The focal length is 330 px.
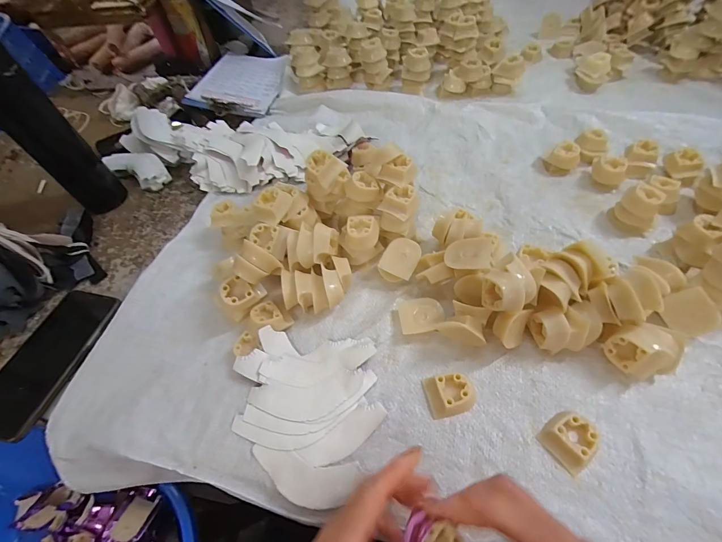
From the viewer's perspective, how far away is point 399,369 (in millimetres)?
343

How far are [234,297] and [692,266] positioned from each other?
49.2 centimetres

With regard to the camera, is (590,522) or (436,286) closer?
(590,522)

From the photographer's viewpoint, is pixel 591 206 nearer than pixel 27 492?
Yes

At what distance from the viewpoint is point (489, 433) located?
11.88 inches

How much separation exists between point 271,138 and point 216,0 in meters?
0.41

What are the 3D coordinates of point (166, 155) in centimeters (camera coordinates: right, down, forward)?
(-32.8, -19.5, 56.3)

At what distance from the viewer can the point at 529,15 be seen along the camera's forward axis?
31.14 inches

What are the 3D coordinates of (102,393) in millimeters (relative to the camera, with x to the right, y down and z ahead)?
(-266, 126, 344)

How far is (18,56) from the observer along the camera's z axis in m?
1.68

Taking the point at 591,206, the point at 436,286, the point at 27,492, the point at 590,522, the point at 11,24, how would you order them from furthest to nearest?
the point at 11,24 → the point at 27,492 → the point at 591,206 → the point at 436,286 → the point at 590,522

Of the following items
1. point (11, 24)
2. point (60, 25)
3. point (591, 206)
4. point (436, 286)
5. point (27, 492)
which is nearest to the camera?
point (436, 286)

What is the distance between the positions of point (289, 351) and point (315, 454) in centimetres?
10.3

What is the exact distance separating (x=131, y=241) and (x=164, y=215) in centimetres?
6.0

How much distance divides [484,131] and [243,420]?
0.53 m

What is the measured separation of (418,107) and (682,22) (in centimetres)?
53.7

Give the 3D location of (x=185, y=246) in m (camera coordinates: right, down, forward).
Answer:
(-0.236, -0.032, 0.447)

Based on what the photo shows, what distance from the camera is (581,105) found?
54.9 cm

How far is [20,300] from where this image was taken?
1.312ft

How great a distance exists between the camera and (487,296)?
1.041ft

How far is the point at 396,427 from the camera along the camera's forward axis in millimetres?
310

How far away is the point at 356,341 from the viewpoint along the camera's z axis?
0.36m
